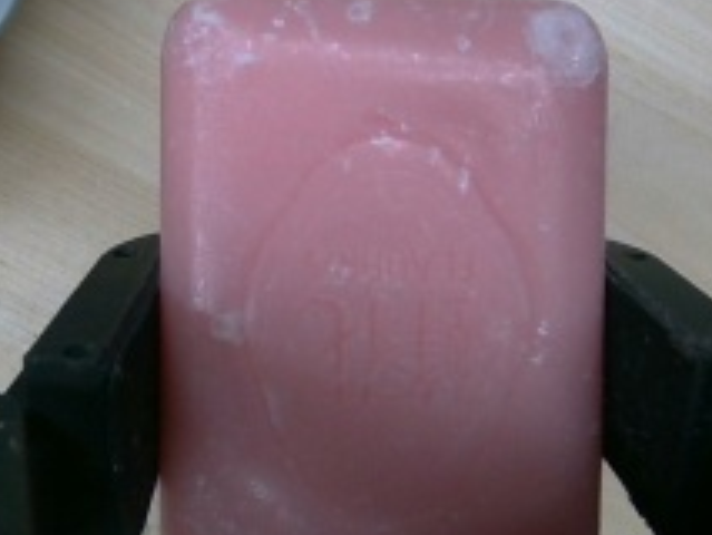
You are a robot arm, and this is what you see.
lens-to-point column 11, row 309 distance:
6.9 inches
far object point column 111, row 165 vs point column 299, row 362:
Point column 111, row 165
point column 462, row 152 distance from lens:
3.0 inches
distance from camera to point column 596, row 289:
3.3 inches
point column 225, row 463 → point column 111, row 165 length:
4.6 inches
